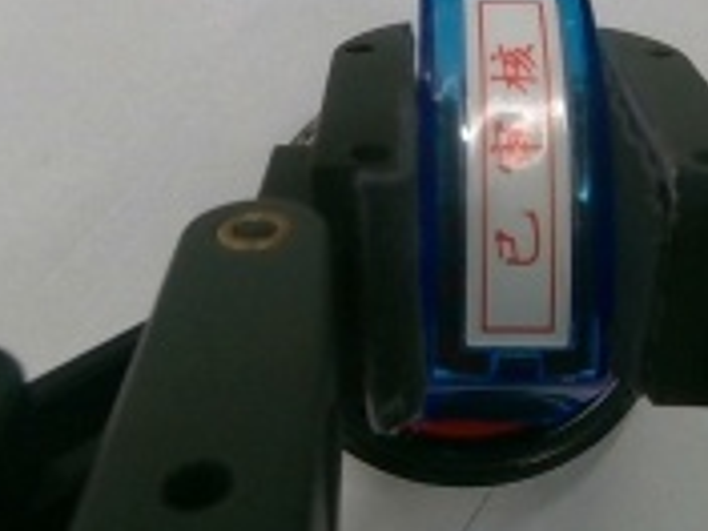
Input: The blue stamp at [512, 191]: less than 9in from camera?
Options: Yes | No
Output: Yes
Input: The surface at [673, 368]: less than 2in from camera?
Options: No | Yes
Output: No
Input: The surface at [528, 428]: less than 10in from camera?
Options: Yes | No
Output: Yes
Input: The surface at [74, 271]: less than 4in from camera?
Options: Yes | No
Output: No
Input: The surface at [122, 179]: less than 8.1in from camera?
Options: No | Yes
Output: Yes
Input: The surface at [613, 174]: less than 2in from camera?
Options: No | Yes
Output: No
